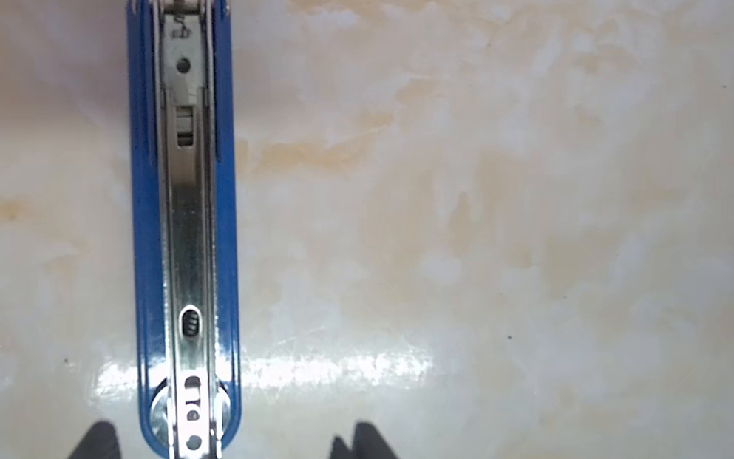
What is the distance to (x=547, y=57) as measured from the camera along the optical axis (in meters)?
0.19

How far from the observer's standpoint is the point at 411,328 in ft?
0.67

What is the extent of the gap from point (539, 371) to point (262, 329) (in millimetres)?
115

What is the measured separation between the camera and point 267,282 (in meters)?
0.18

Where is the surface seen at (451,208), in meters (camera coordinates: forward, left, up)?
(0.197, -0.028, 0.008)

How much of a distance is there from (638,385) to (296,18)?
0.20m

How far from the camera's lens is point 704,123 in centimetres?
22.6

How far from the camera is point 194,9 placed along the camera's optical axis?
122 mm

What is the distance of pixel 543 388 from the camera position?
9.23 inches

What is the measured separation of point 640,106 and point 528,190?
0.165ft

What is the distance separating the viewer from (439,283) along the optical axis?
0.20 metres

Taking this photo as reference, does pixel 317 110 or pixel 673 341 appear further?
pixel 673 341

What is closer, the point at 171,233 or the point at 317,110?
the point at 171,233

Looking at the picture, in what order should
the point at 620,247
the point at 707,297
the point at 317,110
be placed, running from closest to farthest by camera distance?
1. the point at 317,110
2. the point at 620,247
3. the point at 707,297

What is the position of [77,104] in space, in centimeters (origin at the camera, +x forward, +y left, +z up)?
(13.7, 9.1, 3.6)

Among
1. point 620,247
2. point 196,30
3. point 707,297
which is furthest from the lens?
point 707,297

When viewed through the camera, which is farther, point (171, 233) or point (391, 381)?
point (391, 381)

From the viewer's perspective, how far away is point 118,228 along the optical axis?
0.15 m

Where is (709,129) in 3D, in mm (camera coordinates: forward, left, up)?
(228, -124, 38)

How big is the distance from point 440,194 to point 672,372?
0.428 ft

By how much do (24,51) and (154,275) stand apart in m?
0.08

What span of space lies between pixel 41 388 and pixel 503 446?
0.18 metres

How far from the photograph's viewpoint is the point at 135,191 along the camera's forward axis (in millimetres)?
149
